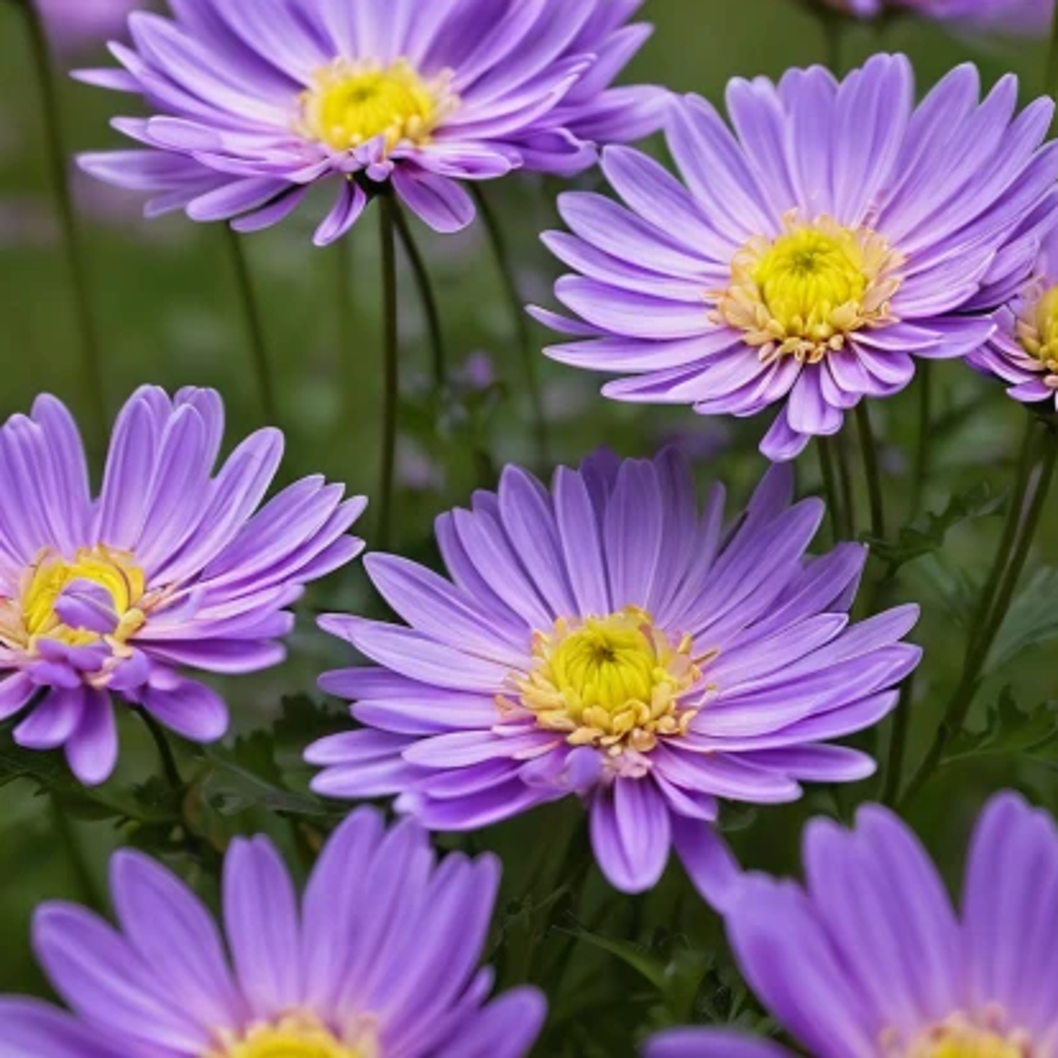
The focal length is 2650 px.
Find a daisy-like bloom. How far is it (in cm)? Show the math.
Pixel: (617, 665)
Endpoints: (330, 691), (913, 624)
Apparent size = √((913 − 330)² + (691 − 624)²) = 587 px
Physical size ≈ 5.0 cm
Distance = focal length × physical size / apparent size = 2650 × 5.0 / 587 = 22.6 cm
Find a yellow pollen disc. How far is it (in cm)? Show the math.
Pixel: (609, 681)
Endpoints: (509, 683), (698, 681)
Apparent size = √((698 − 509)² + (683 − 681)²) = 189 px
Physical size ≈ 1.6 cm
Distance = focal length × physical size / apparent size = 2650 × 1.6 / 189 = 22.4 cm
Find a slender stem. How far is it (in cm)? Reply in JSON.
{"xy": [65, 215], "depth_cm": 31.2}
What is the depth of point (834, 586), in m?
0.225
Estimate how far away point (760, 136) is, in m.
0.255
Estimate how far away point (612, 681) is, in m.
0.225
